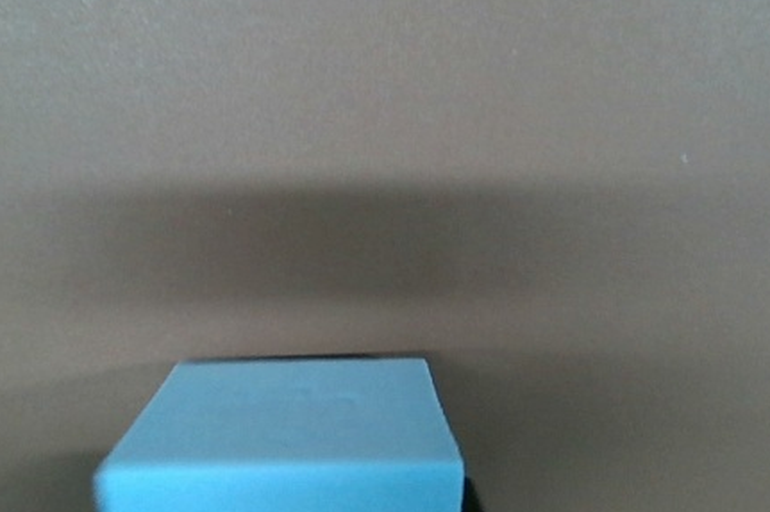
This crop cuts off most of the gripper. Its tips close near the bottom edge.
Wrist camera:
does the blue block located at (284, 495) fall within 7 centimetres of gripper tips
Reply YES or NO.
Answer:
YES
